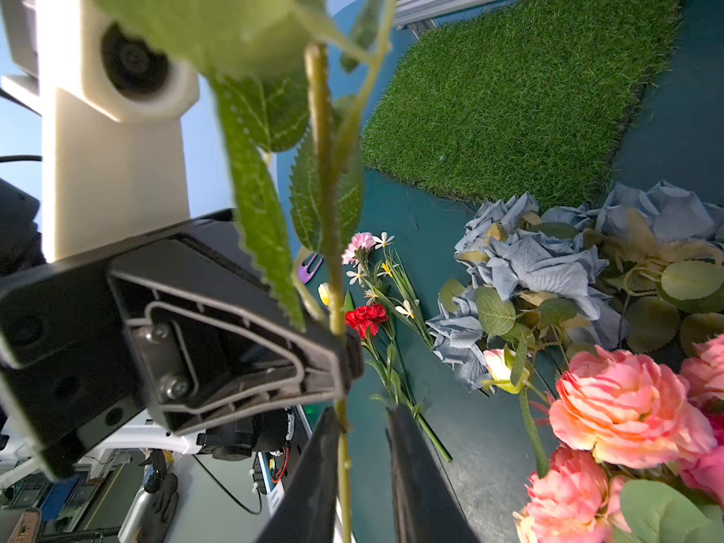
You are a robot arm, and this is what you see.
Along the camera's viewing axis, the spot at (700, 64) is 0.306 meters out.
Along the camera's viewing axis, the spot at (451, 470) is 0.333 meters out.
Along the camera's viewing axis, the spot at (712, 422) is 0.186 meters out.
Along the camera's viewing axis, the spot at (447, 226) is 0.451 meters out.
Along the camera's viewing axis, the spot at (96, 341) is 0.102 meters out.
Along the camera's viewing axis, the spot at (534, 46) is 0.450 meters out.
